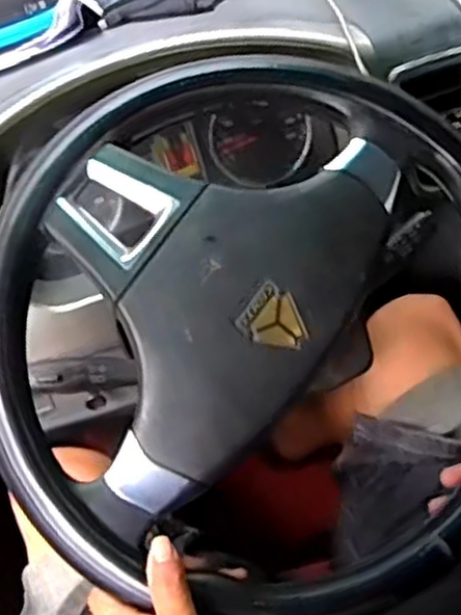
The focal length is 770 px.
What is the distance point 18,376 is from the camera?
53.2 cm

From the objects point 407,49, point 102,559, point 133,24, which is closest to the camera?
point 102,559

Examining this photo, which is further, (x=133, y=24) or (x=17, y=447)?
(x=133, y=24)

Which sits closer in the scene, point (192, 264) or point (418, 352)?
point (192, 264)

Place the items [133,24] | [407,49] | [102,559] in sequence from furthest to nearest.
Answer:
1. [133,24]
2. [407,49]
3. [102,559]

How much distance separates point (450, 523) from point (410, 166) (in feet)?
0.859

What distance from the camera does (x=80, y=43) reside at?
755 millimetres

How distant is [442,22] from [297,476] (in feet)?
2.167

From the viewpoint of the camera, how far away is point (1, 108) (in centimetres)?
67.8

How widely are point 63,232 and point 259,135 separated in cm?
30.2

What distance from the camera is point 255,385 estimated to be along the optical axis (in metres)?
0.538

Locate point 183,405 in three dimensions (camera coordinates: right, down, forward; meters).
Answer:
(-0.032, 0.067, 0.528)

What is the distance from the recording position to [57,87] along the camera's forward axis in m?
0.701

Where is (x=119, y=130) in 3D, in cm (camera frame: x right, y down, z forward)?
(-8.0, -12.9, 57.7)

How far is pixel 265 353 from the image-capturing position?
1.774 feet

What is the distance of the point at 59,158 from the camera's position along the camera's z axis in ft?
1.828

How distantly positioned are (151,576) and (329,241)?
260mm

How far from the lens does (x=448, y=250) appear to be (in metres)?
0.786

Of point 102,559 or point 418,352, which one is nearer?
point 102,559

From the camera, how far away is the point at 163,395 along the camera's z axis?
527 mm

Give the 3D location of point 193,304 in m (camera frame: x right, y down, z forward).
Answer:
(-0.025, -0.001, 0.535)

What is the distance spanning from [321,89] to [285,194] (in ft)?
0.306

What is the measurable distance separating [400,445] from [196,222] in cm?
26.5
